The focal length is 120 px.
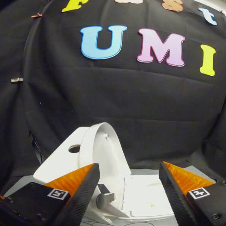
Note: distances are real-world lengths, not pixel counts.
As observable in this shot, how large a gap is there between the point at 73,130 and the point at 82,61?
583 millimetres

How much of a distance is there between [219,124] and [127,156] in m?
0.918

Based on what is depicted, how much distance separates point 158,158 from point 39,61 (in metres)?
1.387

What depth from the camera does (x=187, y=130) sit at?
34.98 inches

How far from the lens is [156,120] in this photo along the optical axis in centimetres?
85.5

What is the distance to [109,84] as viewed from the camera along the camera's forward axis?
2.571 feet

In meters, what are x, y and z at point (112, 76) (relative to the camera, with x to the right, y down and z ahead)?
(-0.011, -0.265, 0.766)

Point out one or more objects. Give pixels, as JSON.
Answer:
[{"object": "small toilet", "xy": [146, 199]}]

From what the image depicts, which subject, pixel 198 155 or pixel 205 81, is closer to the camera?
pixel 205 81

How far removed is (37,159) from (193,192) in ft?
4.412

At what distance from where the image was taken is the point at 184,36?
62.1cm

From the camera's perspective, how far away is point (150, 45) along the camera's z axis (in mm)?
681

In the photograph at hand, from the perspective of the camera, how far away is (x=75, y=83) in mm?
794

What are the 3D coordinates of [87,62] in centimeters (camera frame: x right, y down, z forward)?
(-17.7, -38.1, 75.0)

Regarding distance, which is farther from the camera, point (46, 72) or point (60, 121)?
point (60, 121)

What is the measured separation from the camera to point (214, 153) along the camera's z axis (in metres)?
0.832

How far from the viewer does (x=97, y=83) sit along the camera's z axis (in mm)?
787

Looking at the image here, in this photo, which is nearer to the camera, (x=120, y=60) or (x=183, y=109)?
(x=120, y=60)
